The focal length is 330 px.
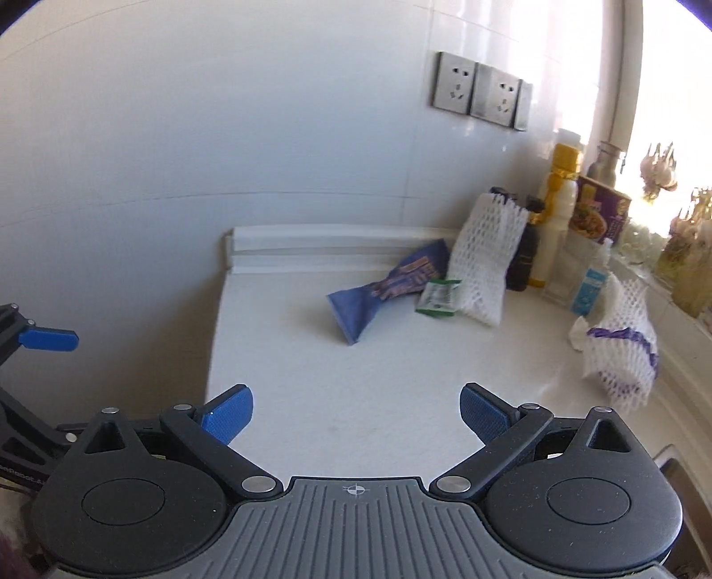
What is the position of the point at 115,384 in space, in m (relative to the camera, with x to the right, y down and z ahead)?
(-0.465, 0.152, 0.507)

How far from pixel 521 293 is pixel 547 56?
14.85 inches

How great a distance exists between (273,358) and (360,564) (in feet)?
0.899

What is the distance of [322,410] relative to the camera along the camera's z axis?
0.258m

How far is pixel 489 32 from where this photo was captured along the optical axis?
314 millimetres

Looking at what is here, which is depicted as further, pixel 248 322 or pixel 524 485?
pixel 248 322

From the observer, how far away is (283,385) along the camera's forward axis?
0.274m

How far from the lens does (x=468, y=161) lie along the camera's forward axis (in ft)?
1.367

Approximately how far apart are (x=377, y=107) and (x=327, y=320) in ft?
0.879

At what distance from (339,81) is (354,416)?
0.367 m

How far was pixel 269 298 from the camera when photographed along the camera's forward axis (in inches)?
15.01

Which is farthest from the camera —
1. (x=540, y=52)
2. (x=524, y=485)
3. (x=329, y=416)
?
(x=540, y=52)

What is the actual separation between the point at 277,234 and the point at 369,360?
0.215 metres

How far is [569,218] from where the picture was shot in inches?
15.48

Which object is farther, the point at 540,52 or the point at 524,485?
the point at 540,52

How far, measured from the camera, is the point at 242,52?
0.294 metres

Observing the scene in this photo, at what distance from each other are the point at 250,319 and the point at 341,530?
320 mm

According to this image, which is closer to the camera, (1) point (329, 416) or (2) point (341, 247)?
(1) point (329, 416)

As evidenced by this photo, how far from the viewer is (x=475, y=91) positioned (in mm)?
356

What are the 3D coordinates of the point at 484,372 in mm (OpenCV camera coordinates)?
(127, 67, 315)

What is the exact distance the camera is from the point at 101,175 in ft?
1.067

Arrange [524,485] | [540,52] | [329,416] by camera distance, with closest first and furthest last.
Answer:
[524,485] < [329,416] < [540,52]

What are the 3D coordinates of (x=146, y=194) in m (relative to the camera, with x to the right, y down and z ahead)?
(-0.280, -0.146, 0.361)
